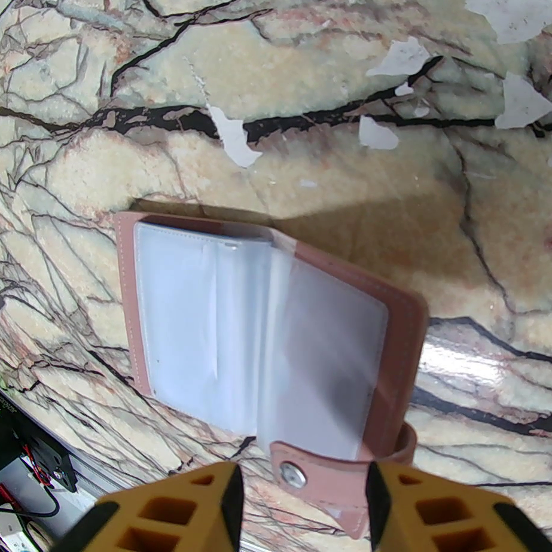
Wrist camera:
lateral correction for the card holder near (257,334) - left
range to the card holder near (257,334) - 160 millimeters
